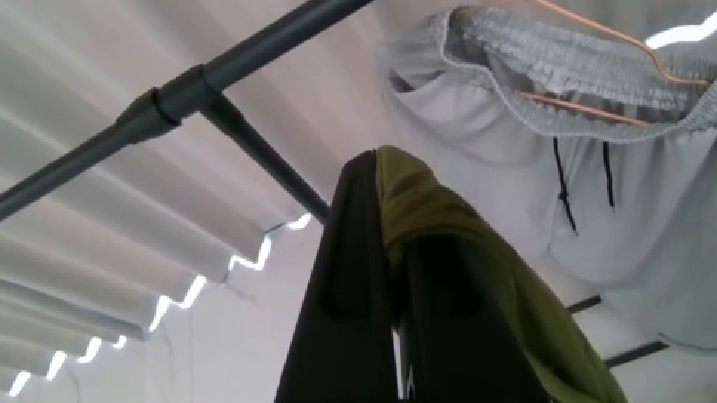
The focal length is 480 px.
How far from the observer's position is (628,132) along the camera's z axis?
0.41 metres

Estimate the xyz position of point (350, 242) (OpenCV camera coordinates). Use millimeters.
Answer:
(-1, 7, 80)

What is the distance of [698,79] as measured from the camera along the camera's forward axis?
36.7 cm

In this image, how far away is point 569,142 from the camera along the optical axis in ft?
1.57

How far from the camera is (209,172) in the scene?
1383 millimetres

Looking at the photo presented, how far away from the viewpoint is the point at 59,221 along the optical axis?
1.32m

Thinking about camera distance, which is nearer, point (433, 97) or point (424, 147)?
point (433, 97)

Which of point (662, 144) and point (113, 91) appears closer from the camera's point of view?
point (662, 144)

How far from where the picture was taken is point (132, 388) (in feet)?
5.55

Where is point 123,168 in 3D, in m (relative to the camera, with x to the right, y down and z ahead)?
(-0.635, -0.089, 1.265)

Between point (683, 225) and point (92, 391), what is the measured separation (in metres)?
1.95

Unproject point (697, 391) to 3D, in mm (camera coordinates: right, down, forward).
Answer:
(712, 401, 1050)

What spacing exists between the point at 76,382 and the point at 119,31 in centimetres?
147.8

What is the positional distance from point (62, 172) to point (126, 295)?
4.717 feet

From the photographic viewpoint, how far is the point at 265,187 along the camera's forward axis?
1.50 m

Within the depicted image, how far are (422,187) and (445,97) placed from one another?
464mm

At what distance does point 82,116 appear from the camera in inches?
43.76

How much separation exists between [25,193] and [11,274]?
1.27 m

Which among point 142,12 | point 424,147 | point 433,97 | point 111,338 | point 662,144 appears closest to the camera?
point 662,144

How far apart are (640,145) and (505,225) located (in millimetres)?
339

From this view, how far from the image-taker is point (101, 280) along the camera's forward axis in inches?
61.82

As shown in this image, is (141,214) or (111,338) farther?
(111,338)

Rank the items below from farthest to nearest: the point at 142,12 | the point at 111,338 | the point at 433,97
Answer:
the point at 111,338 > the point at 142,12 > the point at 433,97
